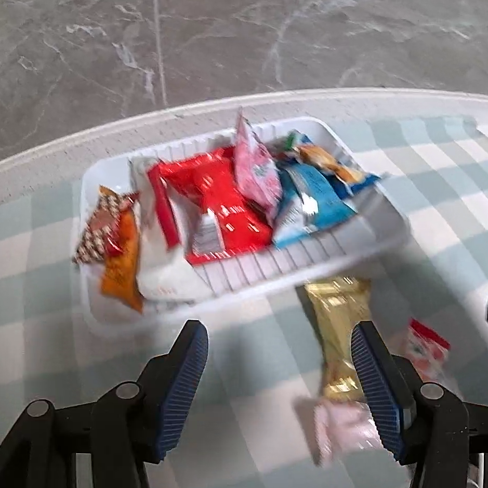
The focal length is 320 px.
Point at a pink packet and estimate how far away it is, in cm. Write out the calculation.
Position in the image: (255, 170)
Opposite edges: (234, 172), (274, 162)
Size in the image = √((274 - 234)² + (172 - 162)²) = 41 px
True size ≈ 3.6 cm
Distance from the camera = focal length × true size / size in the image = 320 × 3.6 / 41 = 28.1 cm
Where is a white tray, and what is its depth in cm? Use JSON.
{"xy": [379, 229], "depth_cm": 29.5}
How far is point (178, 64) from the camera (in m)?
0.28
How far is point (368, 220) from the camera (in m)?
0.31
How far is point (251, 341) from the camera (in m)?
0.23
